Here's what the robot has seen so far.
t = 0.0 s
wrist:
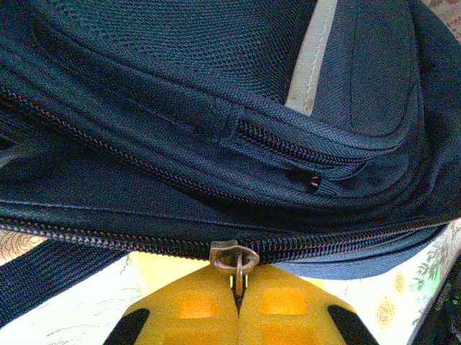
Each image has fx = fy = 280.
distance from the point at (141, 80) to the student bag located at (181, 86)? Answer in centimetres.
1.3
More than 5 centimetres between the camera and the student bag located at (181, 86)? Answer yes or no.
yes
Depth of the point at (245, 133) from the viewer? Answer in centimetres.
9.7
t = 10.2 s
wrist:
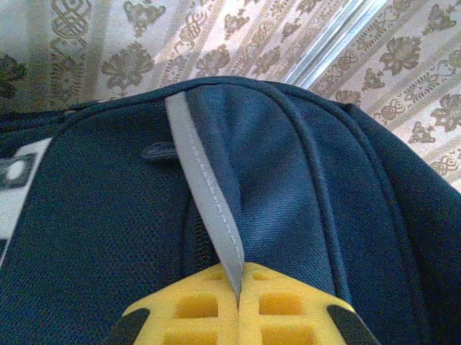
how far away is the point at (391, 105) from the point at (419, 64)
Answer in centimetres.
8.3
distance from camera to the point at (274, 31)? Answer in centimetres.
45.9
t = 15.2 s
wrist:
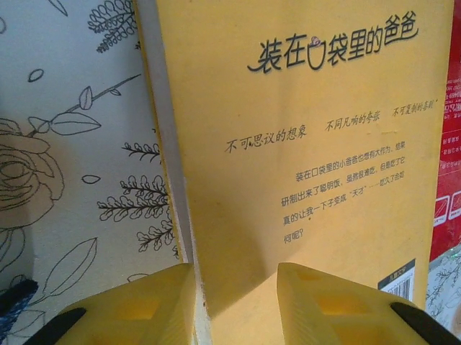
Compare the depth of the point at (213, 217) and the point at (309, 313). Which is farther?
point at (213, 217)
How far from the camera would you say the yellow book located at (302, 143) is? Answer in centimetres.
9.7
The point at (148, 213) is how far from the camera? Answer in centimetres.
9.1
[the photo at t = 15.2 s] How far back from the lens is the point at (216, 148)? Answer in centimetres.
8.2
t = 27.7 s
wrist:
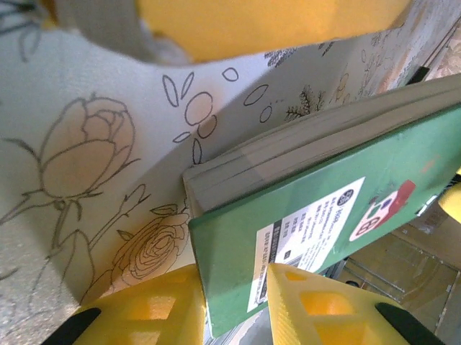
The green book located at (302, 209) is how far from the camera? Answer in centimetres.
8.1
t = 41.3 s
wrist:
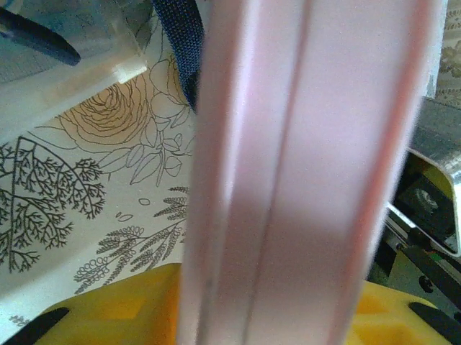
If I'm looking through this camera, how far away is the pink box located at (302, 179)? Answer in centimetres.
5.0
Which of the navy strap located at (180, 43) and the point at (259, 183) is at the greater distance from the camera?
navy strap located at (180, 43)
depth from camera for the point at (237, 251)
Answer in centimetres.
5.4
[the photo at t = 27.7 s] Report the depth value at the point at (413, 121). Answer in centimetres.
8.7
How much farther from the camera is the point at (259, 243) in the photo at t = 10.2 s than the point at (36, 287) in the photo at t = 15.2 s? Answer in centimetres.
3.0
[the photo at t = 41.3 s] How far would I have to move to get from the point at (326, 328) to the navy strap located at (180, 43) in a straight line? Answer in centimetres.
11.0
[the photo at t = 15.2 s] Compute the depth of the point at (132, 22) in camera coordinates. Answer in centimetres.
7.8
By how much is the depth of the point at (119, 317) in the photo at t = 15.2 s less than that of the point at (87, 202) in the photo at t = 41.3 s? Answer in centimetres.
3.9
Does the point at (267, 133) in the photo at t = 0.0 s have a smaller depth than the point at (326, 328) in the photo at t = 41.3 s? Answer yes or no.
no
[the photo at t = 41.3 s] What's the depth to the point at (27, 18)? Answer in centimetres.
8.4
